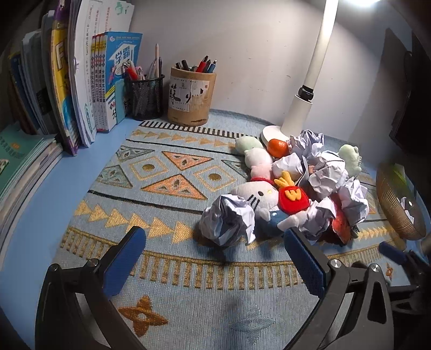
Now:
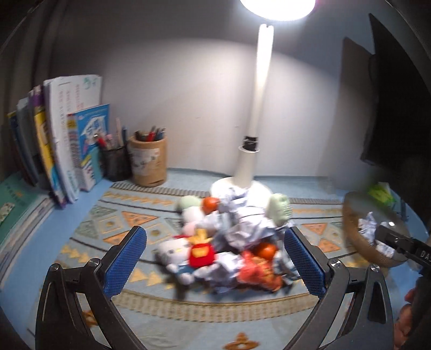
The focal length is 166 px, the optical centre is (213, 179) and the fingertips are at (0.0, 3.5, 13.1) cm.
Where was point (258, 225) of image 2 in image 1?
[343, 171]
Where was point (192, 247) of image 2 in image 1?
[283, 189]
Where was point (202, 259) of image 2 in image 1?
[297, 203]
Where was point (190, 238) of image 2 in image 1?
[274, 181]
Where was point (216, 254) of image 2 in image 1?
[307, 199]
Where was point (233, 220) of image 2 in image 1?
[312, 165]
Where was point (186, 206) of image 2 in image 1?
[248, 147]
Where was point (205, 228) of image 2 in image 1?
[287, 171]
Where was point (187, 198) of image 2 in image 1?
[247, 139]
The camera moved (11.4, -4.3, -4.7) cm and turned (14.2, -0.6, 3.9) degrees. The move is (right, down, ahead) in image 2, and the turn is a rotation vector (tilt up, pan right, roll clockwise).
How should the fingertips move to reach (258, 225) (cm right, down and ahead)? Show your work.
In image 1: (343, 171)
Lens distortion: too large to triangulate
Depth by eye ≈ 21.6 cm
Right of the camera ≈ 6.2 cm
Down from the camera ≈ 6.2 cm
Offset = (right, down, depth) - fingertips = (6.2, 6.2, 21.6) - (0.0, 3.5, 13.1) = (6.2, 2.7, 8.5) cm
Would closing now pinch that exact spot? no
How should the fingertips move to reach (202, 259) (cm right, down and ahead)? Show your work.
In image 1: (297, 203)
Lens distortion: too large to triangulate
Depth by eye ≈ 20.2 cm
Right of the camera ≈ -1.5 cm
Down from the camera ≈ 10.6 cm
Offset = (right, down, depth) - fingertips = (-1.5, 10.6, 20.2) - (0.0, 3.5, 13.1) = (-1.5, 7.1, 7.1) cm
Would closing now pinch that exact spot? no
